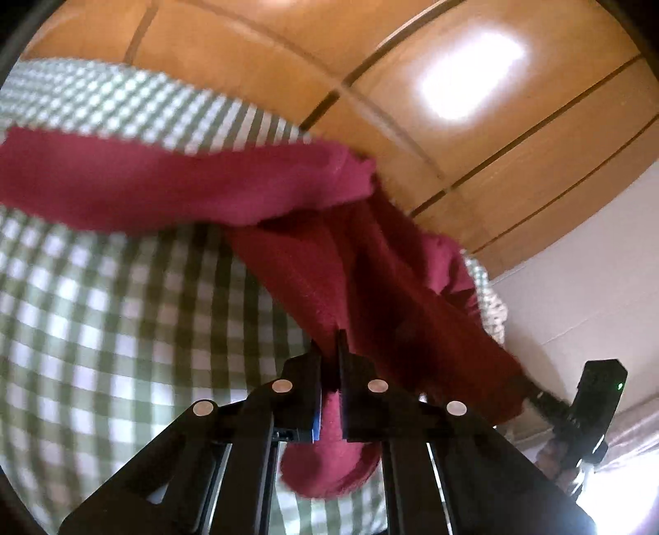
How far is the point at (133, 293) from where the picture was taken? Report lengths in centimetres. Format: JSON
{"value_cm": 15.0}
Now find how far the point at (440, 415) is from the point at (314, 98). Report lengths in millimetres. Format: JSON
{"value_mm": 513}
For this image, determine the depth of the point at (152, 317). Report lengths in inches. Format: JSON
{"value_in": 6.1}
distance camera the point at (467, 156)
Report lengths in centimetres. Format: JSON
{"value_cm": 54.5}
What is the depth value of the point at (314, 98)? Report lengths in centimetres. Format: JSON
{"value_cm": 40.6}
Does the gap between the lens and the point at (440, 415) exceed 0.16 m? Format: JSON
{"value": false}
